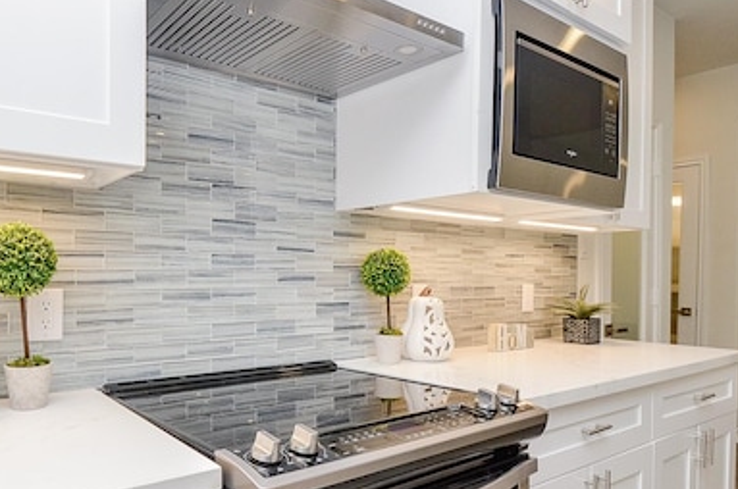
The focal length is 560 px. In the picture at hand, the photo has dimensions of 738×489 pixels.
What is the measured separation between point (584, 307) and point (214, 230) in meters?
1.70

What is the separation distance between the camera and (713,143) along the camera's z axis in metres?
4.73

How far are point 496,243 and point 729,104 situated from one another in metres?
3.20

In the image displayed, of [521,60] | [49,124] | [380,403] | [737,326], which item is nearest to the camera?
[49,124]

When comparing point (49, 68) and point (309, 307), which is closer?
point (49, 68)

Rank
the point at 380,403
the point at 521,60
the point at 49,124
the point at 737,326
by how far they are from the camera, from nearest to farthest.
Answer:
the point at 49,124
the point at 380,403
the point at 521,60
the point at 737,326

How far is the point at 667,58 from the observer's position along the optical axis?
365 centimetres

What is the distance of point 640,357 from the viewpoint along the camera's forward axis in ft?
7.17

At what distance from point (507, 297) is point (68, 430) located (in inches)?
76.2

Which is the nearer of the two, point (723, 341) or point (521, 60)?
point (521, 60)

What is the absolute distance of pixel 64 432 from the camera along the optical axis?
928 mm

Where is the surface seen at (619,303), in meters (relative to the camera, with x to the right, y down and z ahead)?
(1.47, 0.36, 3.68)

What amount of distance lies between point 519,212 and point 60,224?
4.79 feet

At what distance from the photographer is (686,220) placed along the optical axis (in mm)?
4868

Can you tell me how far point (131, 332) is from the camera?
134 centimetres

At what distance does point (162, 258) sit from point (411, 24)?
2.75ft

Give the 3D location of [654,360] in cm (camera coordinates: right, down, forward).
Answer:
(94, 40, 209)

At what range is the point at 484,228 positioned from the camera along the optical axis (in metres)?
2.40

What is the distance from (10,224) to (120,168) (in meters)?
0.29

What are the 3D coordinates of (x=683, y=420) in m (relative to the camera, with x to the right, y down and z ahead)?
(1.03, 0.60, 2.08)

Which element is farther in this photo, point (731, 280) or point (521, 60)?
point (731, 280)

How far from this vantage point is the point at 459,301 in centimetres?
227

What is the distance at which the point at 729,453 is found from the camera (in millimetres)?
2398
